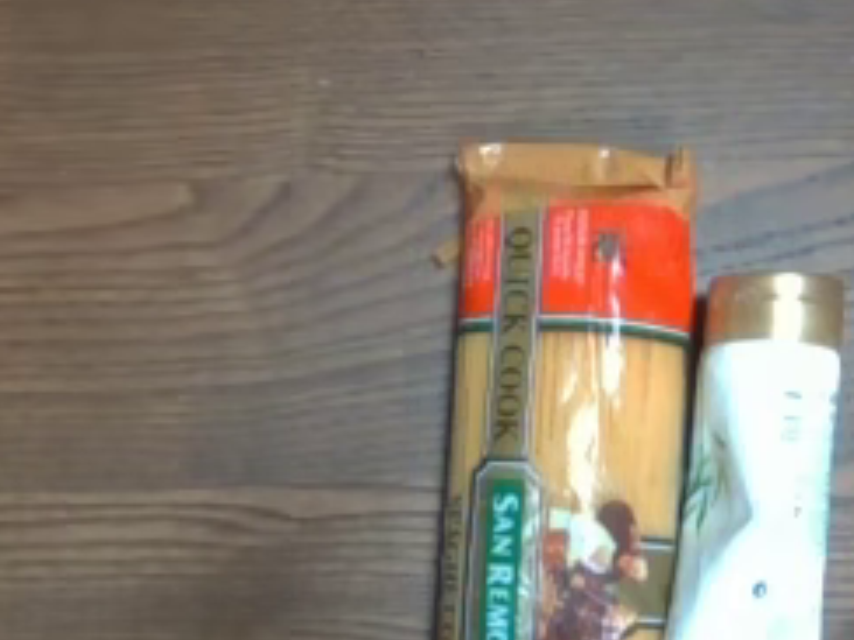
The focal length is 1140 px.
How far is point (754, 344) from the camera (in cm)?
39.5
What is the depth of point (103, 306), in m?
0.455
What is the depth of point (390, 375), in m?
0.446
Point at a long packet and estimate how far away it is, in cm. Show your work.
Position in the image: (561, 508)
Edge pixels: (444, 577), (667, 591)
Size in the image = sqrt((667 - 444)**2 + (591 - 577)**2) = 223 px
Real size ~ 7.9 cm
Depth = focal length * real size / size in the image = 1140 * 7.9 / 223 = 40.4 cm
